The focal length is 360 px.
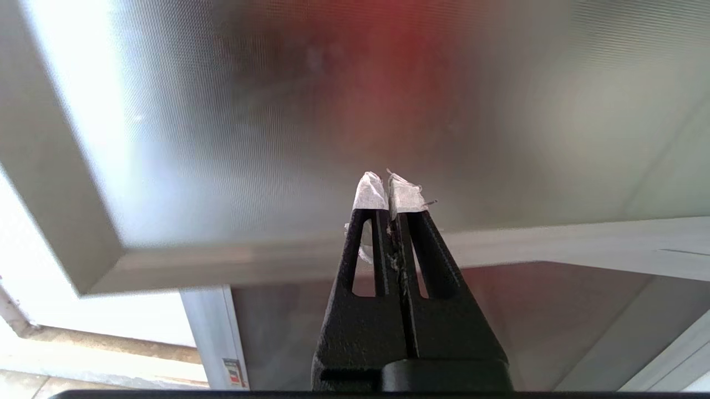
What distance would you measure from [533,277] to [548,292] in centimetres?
3.2

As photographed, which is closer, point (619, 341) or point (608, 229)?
point (608, 229)

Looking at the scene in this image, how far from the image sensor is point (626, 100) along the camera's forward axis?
249 millimetres

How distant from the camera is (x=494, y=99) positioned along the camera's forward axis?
24.2 cm

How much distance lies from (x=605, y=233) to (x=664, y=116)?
0.328 ft

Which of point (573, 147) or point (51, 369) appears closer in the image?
point (573, 147)

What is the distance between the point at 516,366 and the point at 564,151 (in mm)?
352

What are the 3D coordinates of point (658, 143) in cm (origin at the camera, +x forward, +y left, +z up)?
(26.4, -23.0, 4.3)

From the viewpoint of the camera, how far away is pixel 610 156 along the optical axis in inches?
10.51

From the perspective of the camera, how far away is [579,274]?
365 millimetres

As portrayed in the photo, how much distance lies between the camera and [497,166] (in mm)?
269

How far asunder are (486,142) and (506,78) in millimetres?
45

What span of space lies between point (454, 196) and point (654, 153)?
15.5 cm

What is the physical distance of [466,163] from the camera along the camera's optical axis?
0.882 ft

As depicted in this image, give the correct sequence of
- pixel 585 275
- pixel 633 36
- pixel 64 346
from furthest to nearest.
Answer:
pixel 64 346 > pixel 585 275 > pixel 633 36

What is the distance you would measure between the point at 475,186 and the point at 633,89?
0.127 m

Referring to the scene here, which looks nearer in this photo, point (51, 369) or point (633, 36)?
point (633, 36)

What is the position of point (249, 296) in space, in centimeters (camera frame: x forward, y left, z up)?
(43.2, 12.8, -11.8)

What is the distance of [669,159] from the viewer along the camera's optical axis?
27.0cm

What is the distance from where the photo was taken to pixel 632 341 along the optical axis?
420 mm

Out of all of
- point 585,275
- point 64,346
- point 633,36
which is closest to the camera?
point 633,36

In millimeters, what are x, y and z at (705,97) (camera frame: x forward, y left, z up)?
(248, -249, 73)

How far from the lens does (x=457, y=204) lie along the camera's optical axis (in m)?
0.290
